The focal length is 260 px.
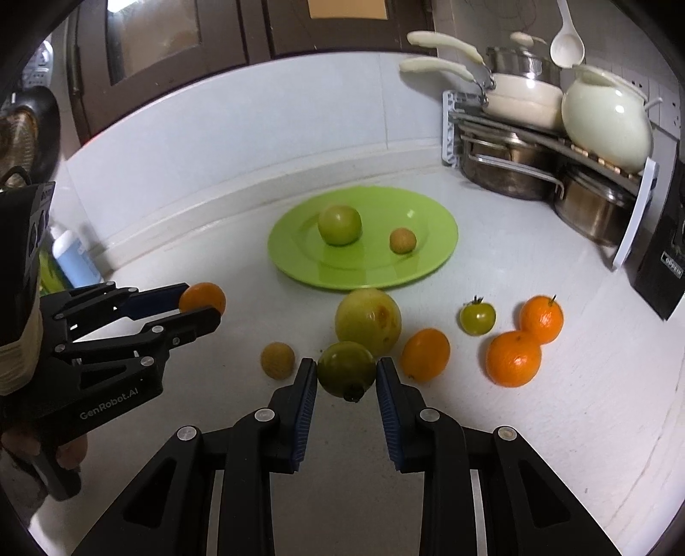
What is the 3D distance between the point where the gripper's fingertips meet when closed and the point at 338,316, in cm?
5.7

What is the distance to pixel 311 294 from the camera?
0.823 feet

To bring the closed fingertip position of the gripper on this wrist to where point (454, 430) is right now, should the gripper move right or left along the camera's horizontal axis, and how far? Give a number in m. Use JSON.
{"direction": "right", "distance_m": 0.032}

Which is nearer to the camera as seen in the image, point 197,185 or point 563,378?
point 563,378

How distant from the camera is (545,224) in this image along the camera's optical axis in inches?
12.01

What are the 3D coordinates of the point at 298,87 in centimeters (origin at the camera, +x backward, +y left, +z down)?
(-32.2, 7.7, -33.2)

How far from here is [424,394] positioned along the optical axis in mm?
167

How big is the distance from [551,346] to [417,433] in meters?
0.182

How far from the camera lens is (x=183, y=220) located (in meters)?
0.379

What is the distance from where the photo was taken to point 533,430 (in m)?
0.129

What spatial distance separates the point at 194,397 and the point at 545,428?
27.0cm

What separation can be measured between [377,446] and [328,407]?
0.043 m

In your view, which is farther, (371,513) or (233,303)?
(233,303)

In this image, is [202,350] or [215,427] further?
[202,350]

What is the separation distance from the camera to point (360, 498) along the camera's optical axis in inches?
4.78

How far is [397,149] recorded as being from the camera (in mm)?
447

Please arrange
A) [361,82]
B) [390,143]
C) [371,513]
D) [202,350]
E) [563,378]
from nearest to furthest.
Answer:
[371,513] → [563,378] → [202,350] → [361,82] → [390,143]

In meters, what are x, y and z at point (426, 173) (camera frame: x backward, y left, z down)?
(-0.460, -0.155, -0.235)

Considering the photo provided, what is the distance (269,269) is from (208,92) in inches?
12.17

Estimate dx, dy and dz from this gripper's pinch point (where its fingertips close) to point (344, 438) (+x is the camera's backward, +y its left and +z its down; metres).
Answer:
(-0.023, 0.003, 0.056)

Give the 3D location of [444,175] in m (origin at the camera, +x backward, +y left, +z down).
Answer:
(-0.446, -0.187, -0.228)

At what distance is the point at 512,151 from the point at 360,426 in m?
0.428

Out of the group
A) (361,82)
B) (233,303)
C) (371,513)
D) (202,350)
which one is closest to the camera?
(371,513)

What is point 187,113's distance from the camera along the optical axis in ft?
0.923

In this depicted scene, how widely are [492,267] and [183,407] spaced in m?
0.324

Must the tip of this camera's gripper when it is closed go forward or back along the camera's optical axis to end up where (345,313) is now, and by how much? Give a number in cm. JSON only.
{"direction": "forward", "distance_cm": 4.6}

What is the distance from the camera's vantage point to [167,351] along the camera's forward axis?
4.40 inches
